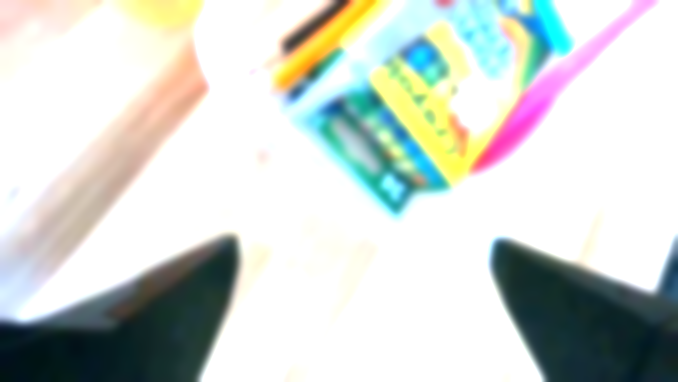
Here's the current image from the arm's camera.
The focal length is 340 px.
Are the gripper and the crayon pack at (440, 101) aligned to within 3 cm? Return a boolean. false
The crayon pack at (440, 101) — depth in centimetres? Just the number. 13.5
